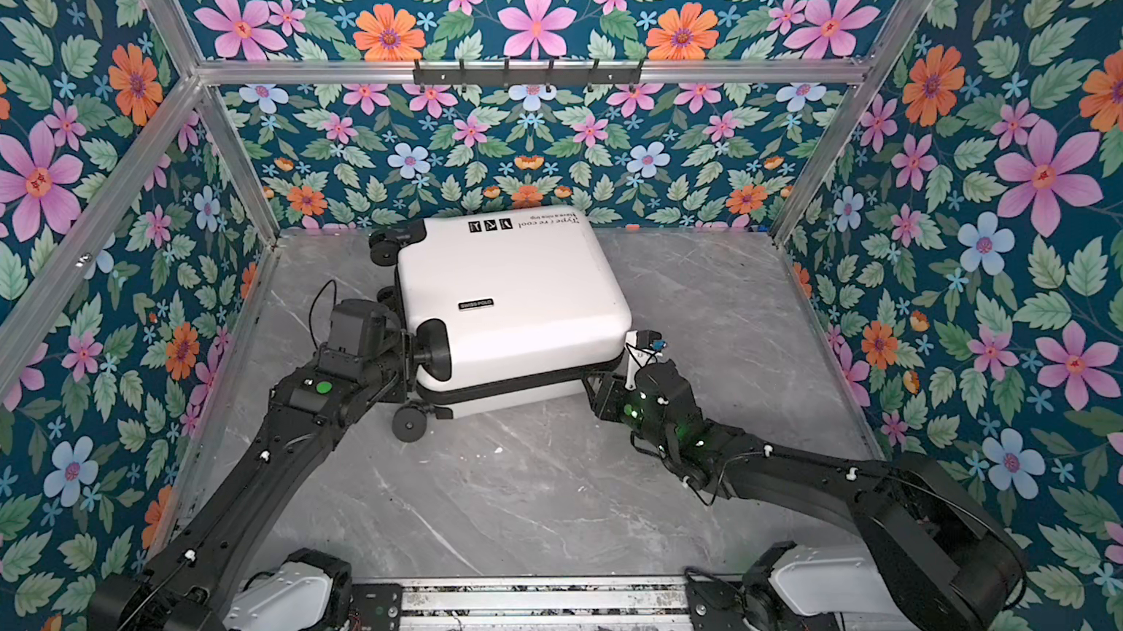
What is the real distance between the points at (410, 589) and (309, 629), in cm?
14.8
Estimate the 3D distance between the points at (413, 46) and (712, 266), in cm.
75.6
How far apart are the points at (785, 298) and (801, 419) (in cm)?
28.2
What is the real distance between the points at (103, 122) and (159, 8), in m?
0.222
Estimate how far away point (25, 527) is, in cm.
63.8
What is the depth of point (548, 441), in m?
0.914
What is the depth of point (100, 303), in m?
0.760
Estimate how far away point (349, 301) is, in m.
0.645
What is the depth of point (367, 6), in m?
0.865
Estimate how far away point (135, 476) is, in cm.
82.5
